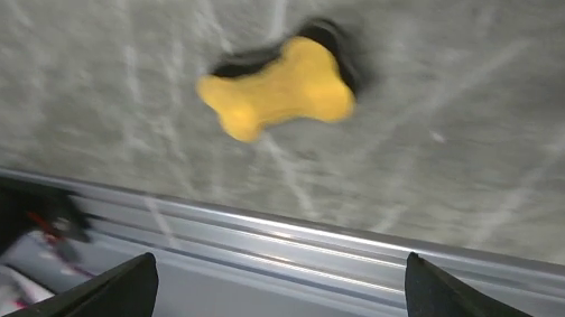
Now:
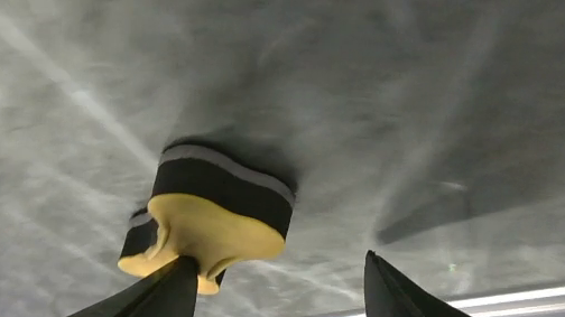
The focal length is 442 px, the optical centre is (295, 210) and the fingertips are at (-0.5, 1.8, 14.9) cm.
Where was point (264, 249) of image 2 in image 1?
[325, 108]
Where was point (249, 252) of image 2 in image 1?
[314, 109]
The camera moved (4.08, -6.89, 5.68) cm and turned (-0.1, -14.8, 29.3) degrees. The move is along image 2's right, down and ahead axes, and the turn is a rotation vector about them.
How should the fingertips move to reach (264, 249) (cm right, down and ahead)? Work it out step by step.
In image 1: (325, 108)
Lens distortion: small
With the camera's turn undone = (325, 108) rotated by (0.1, 14.8, -29.3) degrees = (382, 73)
Shift in y = 73 - 249 = -176 px
Pixels from centre = 73 - 210 = -137 px
Depth = (focal length × move down - pixels from centre × move ahead) / shift = (442 × (-6.89) - (-137) × 5.68) / (-176) = (-3045.38 - (-778.16)) / (-176) = -2267.22 / (-176) = 12.9 cm
Right of the camera = (x - centre x) × depth / focal length = (264 - 295) × 12.9 / 442 = -0.9 cm
Down from the camera = (y - centre y) × depth / focal length = (249 - 210) × 12.9 / 442 = 1.1 cm
From the fingertips = (right, down, depth) - fingertips = (-0.9, 1.1, 12.9) - (-0.5, 1.8, 14.9) = (-0.4, -0.7, -2.0) cm
Between the fingers? no
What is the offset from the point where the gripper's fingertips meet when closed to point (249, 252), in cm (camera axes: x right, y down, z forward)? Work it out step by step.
In image 1: (314, 109)
Lens distortion: small
With the camera's turn undone = (314, 109) rotated by (0.1, 14.8, -29.3) degrees = (372, 80)
Shift in y = 80 - 252 = -172 px
Pixels from centre = 80 - 210 = -130 px
Depth = (focal length × move down - pixels from centre × move ahead) / shift = (442 × (-6.89) - (-130) × 5.68) / (-172) = (-3045.38 - (-738.4)) / (-172) = -2306.98 / (-172) = 13.4 cm
Right of the camera = (x - centre x) × depth / focal length = (249 - 295) × 13.4 / 442 = -1.4 cm
Down from the camera = (y - centre y) × depth / focal length = (252 - 210) × 13.4 / 442 = 1.3 cm
From the fingertips = (right, down, depth) - fingertips = (-1.4, 1.3, 13.4) - (-0.5, 1.8, 14.9) = (-0.9, -0.5, -1.5) cm
Between the fingers? maybe
